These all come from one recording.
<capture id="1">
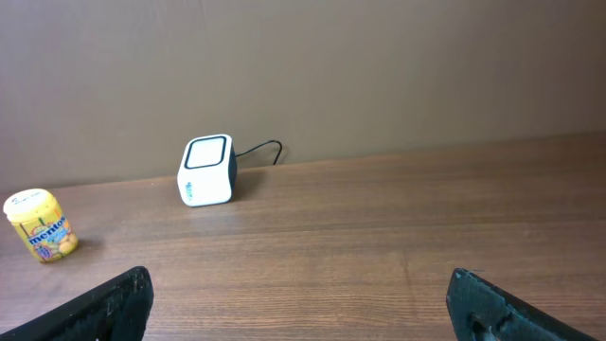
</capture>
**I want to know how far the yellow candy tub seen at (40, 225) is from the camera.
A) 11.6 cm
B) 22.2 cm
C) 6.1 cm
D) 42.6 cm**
D

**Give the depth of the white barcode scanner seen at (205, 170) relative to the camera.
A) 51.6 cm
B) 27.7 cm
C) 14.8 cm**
A

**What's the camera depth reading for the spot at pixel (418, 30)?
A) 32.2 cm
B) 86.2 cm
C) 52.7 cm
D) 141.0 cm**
C

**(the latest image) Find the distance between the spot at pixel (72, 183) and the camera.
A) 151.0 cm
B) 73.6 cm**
B

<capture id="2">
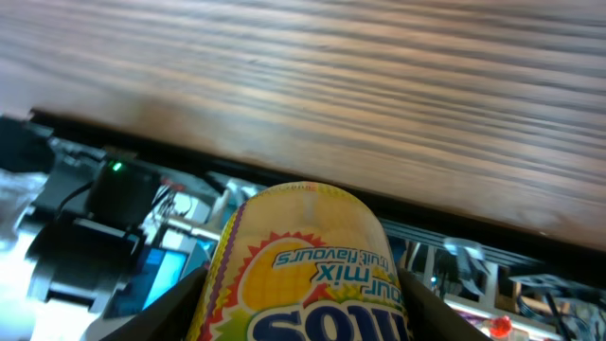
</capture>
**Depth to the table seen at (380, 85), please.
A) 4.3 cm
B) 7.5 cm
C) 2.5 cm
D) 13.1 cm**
D

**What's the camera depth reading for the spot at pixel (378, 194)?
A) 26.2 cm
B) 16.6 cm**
A

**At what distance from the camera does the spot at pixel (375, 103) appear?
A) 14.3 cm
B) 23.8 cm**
A

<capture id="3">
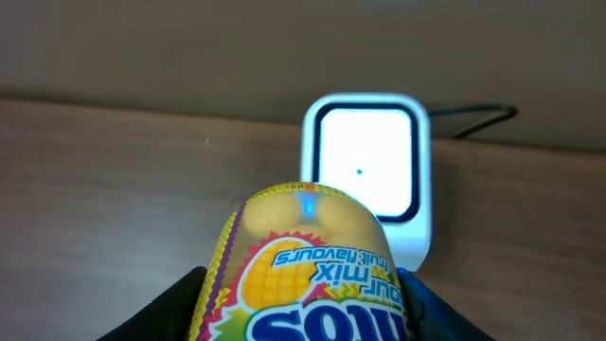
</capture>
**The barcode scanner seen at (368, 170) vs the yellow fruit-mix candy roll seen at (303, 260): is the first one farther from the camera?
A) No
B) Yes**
B

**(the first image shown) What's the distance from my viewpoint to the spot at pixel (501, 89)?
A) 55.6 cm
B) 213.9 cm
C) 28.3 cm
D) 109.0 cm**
A

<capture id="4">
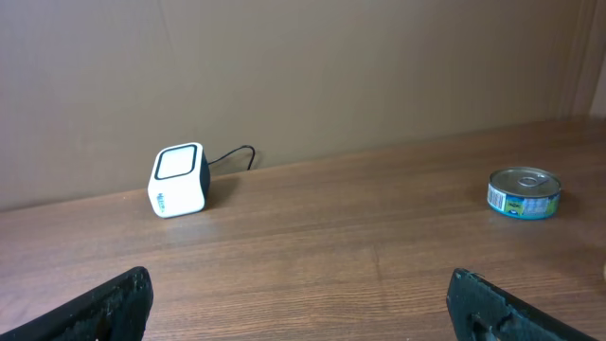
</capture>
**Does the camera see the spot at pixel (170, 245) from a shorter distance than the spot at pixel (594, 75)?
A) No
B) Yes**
B

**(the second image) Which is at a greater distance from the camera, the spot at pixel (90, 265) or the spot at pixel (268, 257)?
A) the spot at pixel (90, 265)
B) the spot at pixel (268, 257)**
A

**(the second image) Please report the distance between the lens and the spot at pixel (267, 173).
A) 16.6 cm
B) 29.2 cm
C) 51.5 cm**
B

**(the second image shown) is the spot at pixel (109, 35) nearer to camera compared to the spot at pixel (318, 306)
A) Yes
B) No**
B

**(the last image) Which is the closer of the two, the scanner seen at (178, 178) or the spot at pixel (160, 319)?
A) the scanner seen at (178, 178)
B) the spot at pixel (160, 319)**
B

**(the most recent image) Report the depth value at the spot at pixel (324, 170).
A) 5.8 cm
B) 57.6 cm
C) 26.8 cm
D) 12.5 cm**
B

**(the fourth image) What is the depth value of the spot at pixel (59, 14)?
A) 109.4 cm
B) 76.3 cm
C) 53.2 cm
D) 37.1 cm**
C

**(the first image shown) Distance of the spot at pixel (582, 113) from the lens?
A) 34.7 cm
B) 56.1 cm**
B

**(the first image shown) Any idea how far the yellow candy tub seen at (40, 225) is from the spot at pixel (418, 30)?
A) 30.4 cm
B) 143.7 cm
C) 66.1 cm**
C

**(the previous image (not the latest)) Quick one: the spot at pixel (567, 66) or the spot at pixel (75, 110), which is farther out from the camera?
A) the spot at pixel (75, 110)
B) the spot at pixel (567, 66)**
A

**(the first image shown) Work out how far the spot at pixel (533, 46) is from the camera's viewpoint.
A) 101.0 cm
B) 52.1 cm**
B

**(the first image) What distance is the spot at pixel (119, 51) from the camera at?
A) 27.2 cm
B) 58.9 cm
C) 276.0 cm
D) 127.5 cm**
B

